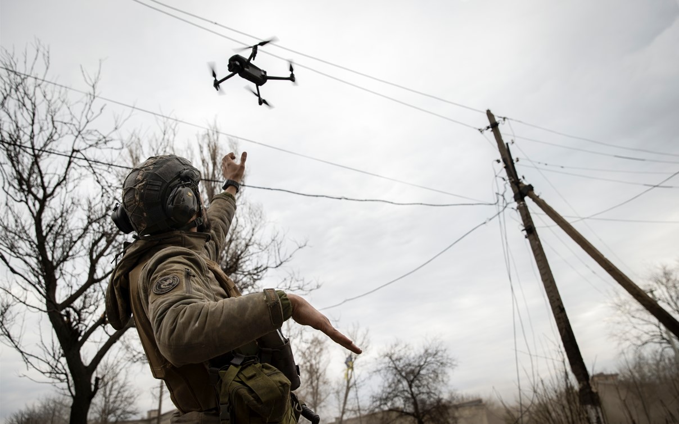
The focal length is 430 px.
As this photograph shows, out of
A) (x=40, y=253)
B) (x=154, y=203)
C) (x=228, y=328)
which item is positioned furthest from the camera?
(x=40, y=253)

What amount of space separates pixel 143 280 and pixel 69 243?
8.49m

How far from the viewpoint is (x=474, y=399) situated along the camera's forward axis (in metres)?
42.3

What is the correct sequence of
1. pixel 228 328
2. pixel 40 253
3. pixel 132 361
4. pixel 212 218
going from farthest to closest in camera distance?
pixel 132 361, pixel 40 253, pixel 212 218, pixel 228 328

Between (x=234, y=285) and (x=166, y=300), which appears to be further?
(x=234, y=285)

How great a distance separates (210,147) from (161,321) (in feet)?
36.4

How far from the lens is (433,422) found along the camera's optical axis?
66.2ft

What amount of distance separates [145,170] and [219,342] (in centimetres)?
109

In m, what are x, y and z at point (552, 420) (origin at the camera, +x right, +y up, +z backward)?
(2.25, -2.20, -4.52)

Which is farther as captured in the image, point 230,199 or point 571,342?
point 571,342

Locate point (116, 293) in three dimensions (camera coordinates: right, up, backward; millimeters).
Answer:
(-1012, -370, -1939)

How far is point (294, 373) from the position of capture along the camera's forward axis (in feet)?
6.36

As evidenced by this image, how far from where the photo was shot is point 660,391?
366 inches

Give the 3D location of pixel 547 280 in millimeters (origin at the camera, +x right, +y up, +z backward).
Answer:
(4982, -1645, -10250)

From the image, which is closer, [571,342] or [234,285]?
[234,285]

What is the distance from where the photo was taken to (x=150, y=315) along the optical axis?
4.98ft

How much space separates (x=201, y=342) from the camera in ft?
4.45

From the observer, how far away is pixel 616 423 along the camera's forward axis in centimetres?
955

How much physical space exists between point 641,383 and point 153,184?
5890 millimetres

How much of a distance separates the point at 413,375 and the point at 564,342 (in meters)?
13.2

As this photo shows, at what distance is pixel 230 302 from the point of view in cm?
144

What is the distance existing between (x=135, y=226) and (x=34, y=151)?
26.6 ft

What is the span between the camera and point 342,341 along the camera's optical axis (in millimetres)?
1484
